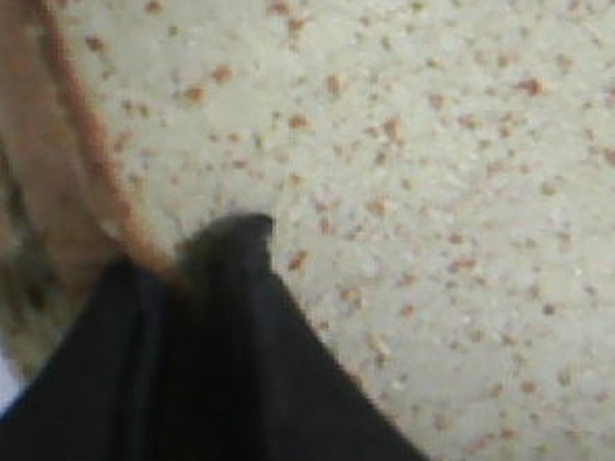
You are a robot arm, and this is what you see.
Okay, the surface at (258, 345) versus the surface at (179, 55): which one's closer to the camera?
Of the surface at (258, 345) and the surface at (179, 55), the shallower in depth is the surface at (258, 345).
How far back is the surface at (275, 156) relative to the surface at (289, 457), as seen by the camera?
Measured from the camera, the surface at (275, 156) sits behind the surface at (289, 457) by 47 millimeters.
What's the range from the camera to the surface at (485, 57)?
The camera sees the surface at (485, 57) at a depth of 142 millimeters.
Give me the depth of the surface at (171, 368).
Seen from the camera, the surface at (171, 368) lies at a depth of 117 millimeters.
Check: the surface at (532, 142) nearer than 210 millimeters to camera?
Yes
The surface at (289, 457) and the surface at (171, 368): distance?
Measured in 3D, the distance from the surface at (289, 457) to the surface at (171, 368) is 39 millimeters.
